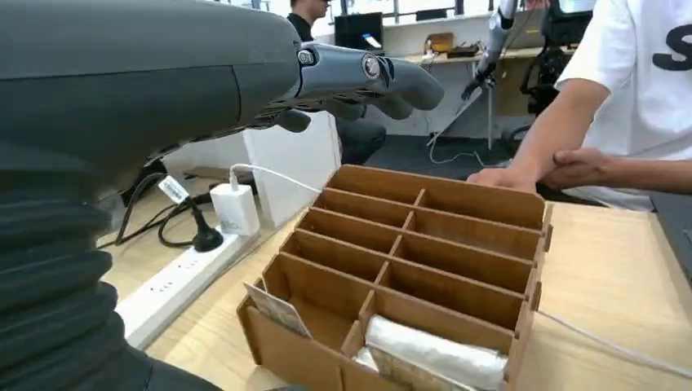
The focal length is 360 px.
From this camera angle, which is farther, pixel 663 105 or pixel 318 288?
pixel 663 105

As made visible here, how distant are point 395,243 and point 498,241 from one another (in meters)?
0.078

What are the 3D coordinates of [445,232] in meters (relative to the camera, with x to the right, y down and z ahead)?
(0.083, 0.029, 0.292)

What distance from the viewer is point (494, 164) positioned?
95.71 inches

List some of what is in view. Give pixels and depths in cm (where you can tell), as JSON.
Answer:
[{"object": "card", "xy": [277, 307], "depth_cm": 25.7}, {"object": "box", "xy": [457, 244]}]

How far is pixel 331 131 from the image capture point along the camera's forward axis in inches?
25.20

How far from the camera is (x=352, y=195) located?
33.4 centimetres

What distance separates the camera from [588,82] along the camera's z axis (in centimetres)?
61.8

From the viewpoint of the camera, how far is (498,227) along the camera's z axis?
26.5 cm

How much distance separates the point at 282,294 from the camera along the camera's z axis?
32.5 cm

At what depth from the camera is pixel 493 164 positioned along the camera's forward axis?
2.435 m

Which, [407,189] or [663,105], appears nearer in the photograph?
[407,189]

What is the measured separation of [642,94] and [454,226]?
60.9cm

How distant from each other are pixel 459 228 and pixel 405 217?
0.047 meters

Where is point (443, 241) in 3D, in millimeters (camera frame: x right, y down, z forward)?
(75, 34, 270)

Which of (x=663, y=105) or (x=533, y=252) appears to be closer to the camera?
(x=533, y=252)

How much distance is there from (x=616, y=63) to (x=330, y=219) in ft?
2.025

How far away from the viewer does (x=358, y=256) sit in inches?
11.41
